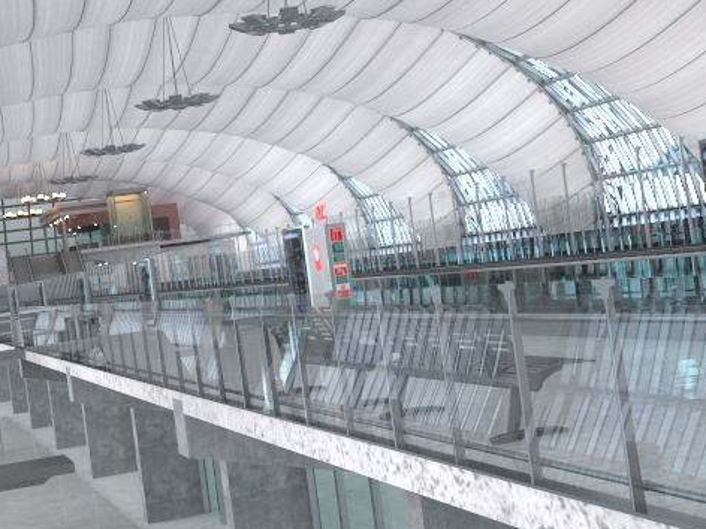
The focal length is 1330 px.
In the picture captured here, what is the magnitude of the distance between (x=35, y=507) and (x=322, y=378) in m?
31.4

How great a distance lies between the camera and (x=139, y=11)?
5176cm

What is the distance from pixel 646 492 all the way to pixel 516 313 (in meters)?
1.30

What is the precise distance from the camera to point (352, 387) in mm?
9421

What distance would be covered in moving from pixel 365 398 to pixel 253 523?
17132mm

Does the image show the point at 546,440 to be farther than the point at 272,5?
No

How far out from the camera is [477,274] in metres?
18.4

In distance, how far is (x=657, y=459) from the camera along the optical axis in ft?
18.9

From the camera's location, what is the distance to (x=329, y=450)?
33.3ft

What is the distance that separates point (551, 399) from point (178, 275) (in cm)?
3806

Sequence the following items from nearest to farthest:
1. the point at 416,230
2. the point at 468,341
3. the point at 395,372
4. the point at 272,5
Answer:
1. the point at 468,341
2. the point at 395,372
3. the point at 416,230
4. the point at 272,5

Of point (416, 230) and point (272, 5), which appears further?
point (272, 5)

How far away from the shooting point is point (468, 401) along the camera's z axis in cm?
754

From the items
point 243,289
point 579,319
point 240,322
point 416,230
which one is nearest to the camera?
point 579,319

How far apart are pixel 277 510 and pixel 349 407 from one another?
55.2 ft

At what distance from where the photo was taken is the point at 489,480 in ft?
24.4

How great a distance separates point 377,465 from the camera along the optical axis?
9168 mm

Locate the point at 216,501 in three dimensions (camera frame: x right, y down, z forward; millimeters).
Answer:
(-3540, 6117, 34247)

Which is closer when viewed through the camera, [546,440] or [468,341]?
[546,440]

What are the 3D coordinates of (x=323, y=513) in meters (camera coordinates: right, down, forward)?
(-0.56, 4.76, 25.44)

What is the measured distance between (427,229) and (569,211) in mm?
5227

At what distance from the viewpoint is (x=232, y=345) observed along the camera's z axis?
1255cm

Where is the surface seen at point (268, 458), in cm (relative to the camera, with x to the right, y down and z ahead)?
(-99, 226, 1550)
